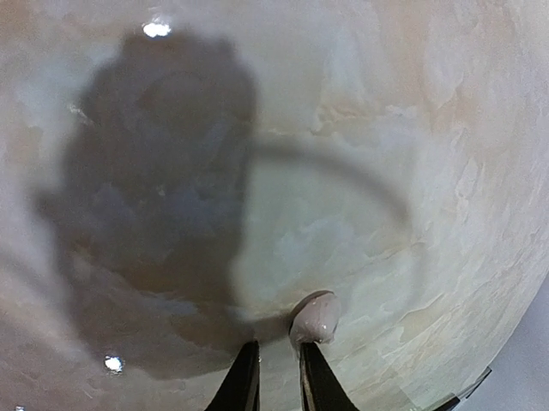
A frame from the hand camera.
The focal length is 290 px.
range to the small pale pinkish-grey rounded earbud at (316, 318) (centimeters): 9.2
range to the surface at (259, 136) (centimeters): 6.6
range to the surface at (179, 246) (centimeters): 6.9
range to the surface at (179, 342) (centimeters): 8.0
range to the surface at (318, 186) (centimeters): 7.7
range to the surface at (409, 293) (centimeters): 11.7
